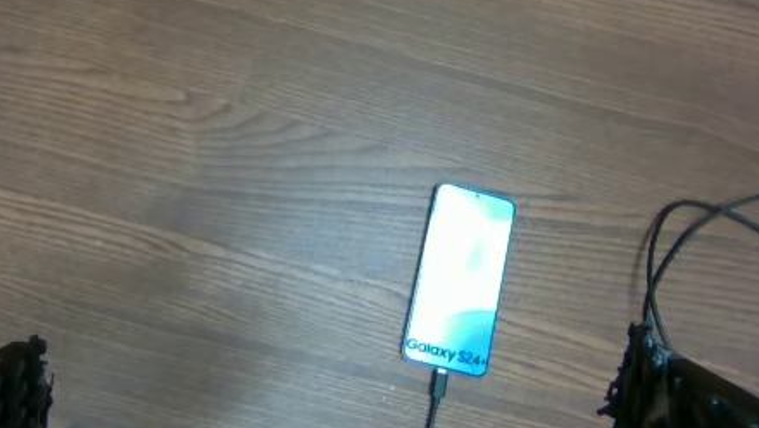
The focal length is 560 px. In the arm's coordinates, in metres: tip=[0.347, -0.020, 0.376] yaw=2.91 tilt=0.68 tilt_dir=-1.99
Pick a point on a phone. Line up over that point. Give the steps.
Phone: pixel (461, 268)
Going straight down, the gripper lands at: (243, 313)
Offset right in the image ≈ 0.188 m
Offset up in the image ≈ 0.040 m
Image right, in the arm's axes = (cos(yaw), sin(yaw)) = (cos(2.91), sin(2.91)) = (-0.973, 0.230)
Image up, in the arm's axes = (-sin(yaw), cos(yaw)) = (-0.230, -0.973)
Move = offset right × image right + offset up × image up = 0.188 × (-0.973, 0.230) + 0.040 × (-0.230, -0.973) = (-0.192, 0.004) m
Goal = tip + move = (0.347, -0.020) + (-0.192, 0.004) = (0.155, -0.016) m
Length of the move = √((-0.192)² + 0.004²) = 0.192 m
Lined up before moving (within 0.02 m)? 0.192 ≥ 0.02, so no
